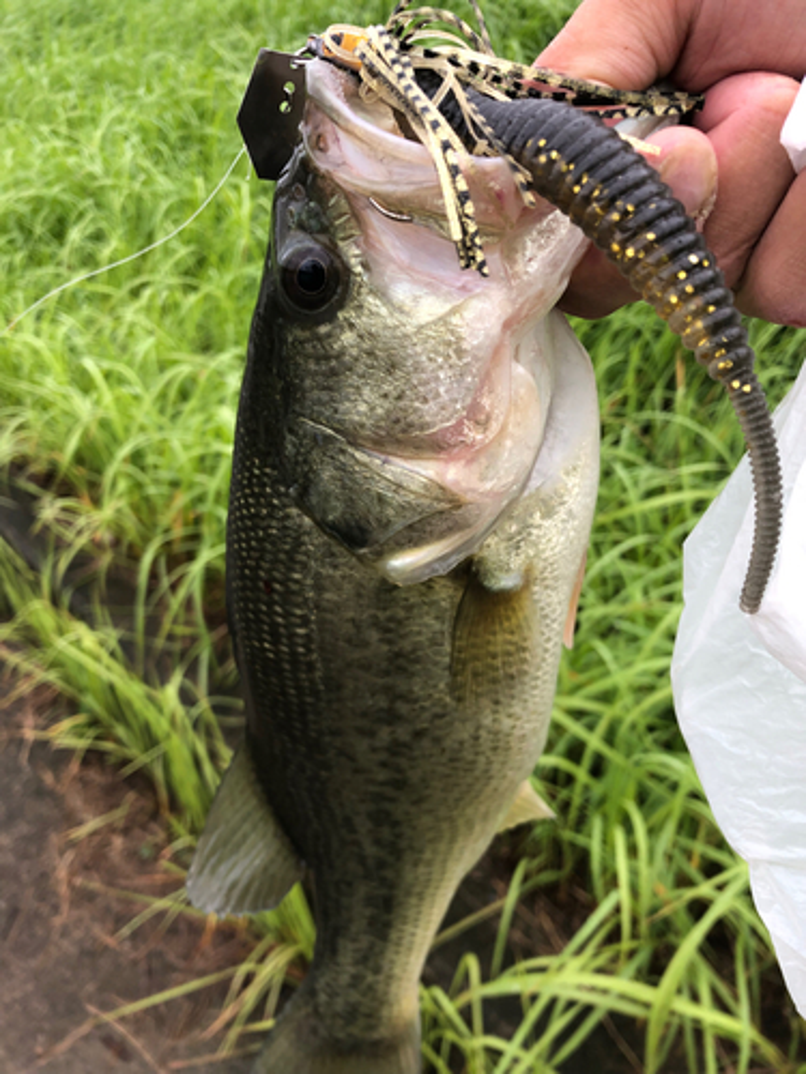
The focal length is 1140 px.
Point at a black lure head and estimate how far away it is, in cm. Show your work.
Pixel: (274, 110)
Endpoints: (265, 177), (280, 52)
Size in the image = sqrt((280 - 265)^2 + (177 - 52)^2) = 126 px
Actual size: about 2.5 cm
Distance from the camera = focal length * actual size / size in the image = 1140 * 2.5 / 126 = 22.6 cm
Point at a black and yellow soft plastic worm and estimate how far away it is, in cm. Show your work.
Pixel: (648, 265)
Endpoints: (544, 102), (776, 544)
Size in the image = sqrt((776 - 544)^2 + (544 - 102)^2) = 499 px
Actual size: about 8.5 cm
Distance from the camera = focal length * actual size / size in the image = 1140 * 8.5 / 499 = 19.4 cm
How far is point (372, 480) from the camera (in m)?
0.25
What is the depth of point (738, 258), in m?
0.27
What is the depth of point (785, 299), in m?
0.27
